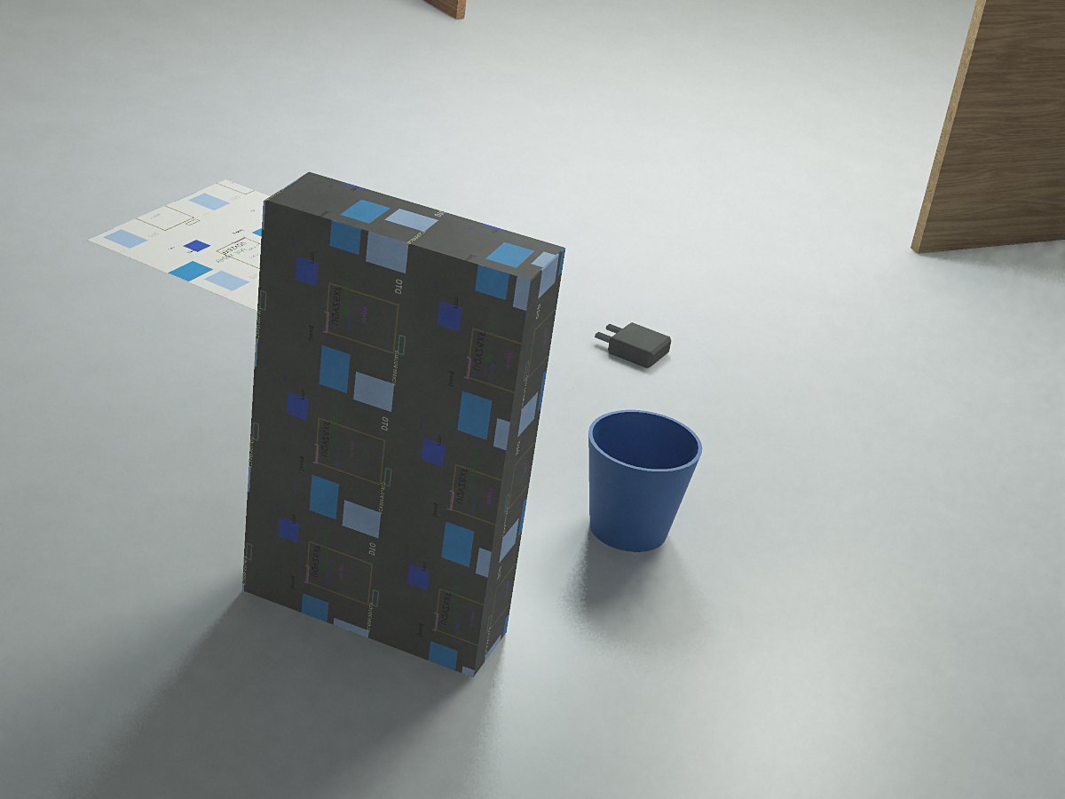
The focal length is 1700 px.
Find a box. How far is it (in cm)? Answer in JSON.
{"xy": [394, 415], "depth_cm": 108.7}
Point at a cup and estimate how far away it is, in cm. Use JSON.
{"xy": [633, 492], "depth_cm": 127.3}
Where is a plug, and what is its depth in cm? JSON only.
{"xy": [636, 344], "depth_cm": 157.0}
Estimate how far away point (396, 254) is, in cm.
103.4
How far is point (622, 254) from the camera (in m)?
1.778
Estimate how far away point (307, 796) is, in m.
1.041
